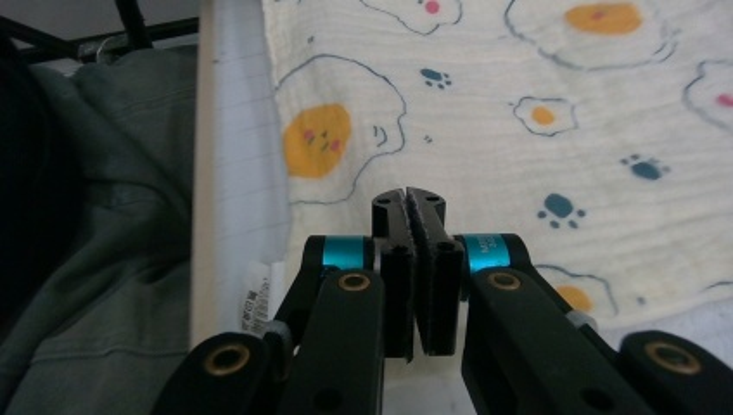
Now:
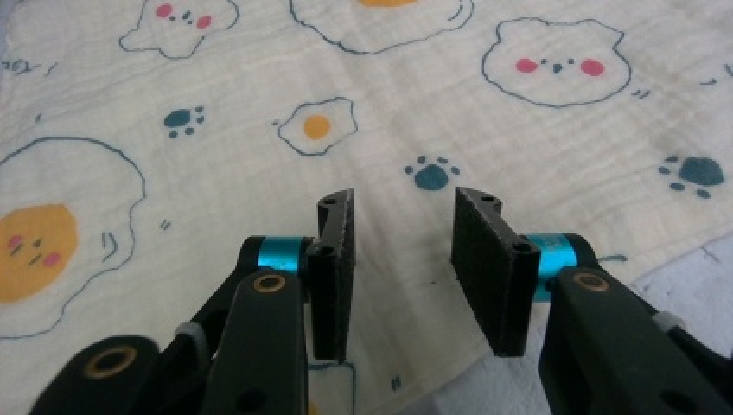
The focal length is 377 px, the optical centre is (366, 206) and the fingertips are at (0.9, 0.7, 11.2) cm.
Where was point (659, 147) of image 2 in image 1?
out of view
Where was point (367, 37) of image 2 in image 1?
[580, 56]
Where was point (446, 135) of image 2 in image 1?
[655, 143]
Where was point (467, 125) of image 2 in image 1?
[673, 139]
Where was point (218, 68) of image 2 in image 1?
[457, 53]
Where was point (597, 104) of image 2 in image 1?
out of view
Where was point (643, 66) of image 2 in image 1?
out of view
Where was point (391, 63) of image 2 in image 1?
[603, 80]
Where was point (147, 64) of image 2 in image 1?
[392, 25]
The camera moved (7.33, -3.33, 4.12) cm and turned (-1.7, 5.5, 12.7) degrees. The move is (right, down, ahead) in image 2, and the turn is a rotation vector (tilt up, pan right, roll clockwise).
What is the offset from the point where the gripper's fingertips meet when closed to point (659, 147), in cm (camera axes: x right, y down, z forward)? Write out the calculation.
Same point in image 1: out of view, so can't triangulate
Depth by eye: about 12.2 cm
Right of the camera = (x - centre x) * depth / focal length = (659 - 366) * 12.2 / 377 = 9.5 cm
Down from the camera = (y - centre y) * depth / focal length = (147 - 206) * 12.2 / 377 = -1.9 cm
Offset = (right, down, depth) - fingertips = (9.5, -1.9, 12.2) - (0.9, 0.7, 11.2) = (8.6, -2.6, 1.0) cm
Would the fingertips close on that exact spot? no
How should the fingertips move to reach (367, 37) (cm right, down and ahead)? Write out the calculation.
Same point in image 1: (580, 56)
Lens distortion: small
Corrected for the turn = (580, 56) rotated by (1.7, -5.5, -12.7) degrees = (500, 11)
Disparity in x = 500 - 367 = 133 px
Pixels from centre = 500 - 366 = 134 px
Depth = (focal length * move right - pixels from centre * move ahead) / disparity = (377 * 7.33 - 134 * 4.12) / 133 = (2763.41 - 552.08) / 133 = 2211.33 / 133 = 16.6 cm
Right of the camera = (x - centre x) * depth / focal length = (367 - 366) * 16.6 / 377 = 0.0 cm
Down from the camera = (y - centre y) * depth / focal length = (37 - 206) * 16.6 / 377 = -7.4 cm
Offset = (right, down, depth) - fingertips = (0.0, -7.4, 16.6) - (0.9, 0.7, 11.2) = (-0.9, -8.1, 5.4) cm
Would the fingertips close on that exact spot? no
